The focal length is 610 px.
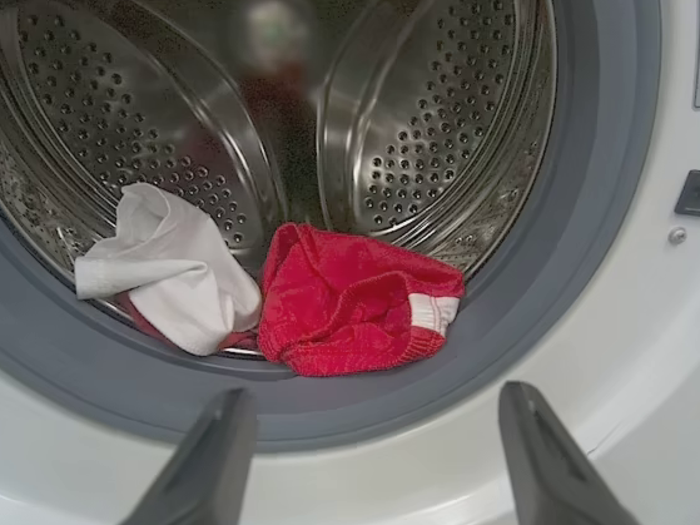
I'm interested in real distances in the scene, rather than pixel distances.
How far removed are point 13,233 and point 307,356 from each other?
17.4 centimetres

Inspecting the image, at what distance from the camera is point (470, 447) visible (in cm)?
34.5

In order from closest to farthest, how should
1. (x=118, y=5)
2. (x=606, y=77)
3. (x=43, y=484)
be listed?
(x=606, y=77) < (x=43, y=484) < (x=118, y=5)

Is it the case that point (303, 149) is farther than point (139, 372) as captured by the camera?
Yes

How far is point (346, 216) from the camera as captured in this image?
0.643 m

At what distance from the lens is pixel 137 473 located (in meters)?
0.329

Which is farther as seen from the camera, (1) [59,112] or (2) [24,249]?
(1) [59,112]

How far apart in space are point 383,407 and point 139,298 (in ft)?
0.519

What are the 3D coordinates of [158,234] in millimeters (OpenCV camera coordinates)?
(-115, -15, 381)

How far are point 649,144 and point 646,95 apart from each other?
23mm

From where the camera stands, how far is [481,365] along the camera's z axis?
316mm

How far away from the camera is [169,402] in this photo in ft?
1.049

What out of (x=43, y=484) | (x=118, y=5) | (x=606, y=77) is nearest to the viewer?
(x=606, y=77)

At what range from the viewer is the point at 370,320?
1.240 feet

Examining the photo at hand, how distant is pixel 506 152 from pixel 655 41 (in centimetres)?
37.0

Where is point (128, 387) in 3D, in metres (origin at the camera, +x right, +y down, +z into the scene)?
(-0.114, 0.065, 0.317)

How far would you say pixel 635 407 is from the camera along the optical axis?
12.83 inches

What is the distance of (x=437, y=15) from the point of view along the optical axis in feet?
1.886

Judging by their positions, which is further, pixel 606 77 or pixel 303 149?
pixel 303 149

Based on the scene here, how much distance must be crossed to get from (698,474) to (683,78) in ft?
0.793

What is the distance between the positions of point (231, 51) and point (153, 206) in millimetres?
249

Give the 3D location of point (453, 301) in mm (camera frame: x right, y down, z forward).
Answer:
(61, 24, 354)

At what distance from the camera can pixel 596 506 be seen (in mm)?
69
